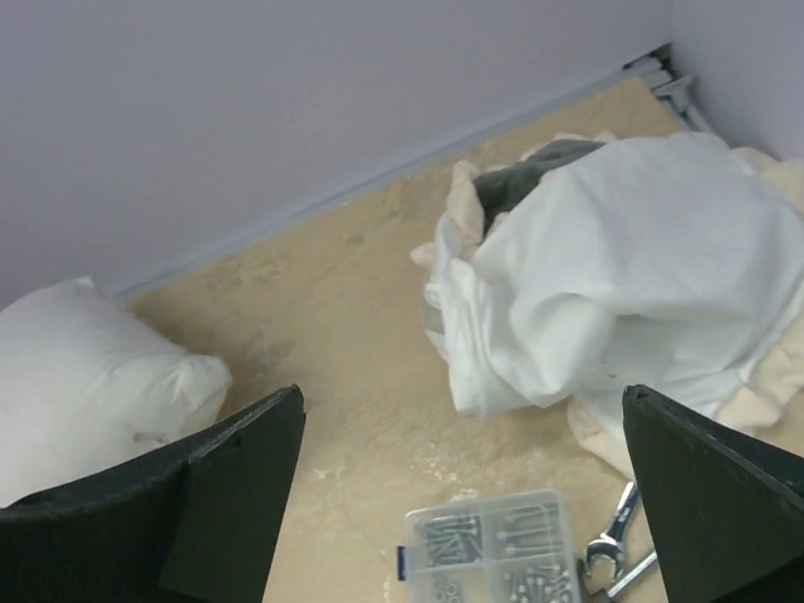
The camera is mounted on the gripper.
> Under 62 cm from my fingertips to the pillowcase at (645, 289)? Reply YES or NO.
YES
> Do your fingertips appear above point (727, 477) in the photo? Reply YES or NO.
YES
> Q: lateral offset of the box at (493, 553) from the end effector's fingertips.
right: 2.0 cm
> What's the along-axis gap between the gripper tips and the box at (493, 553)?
7.2 cm
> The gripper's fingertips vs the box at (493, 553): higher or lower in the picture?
higher
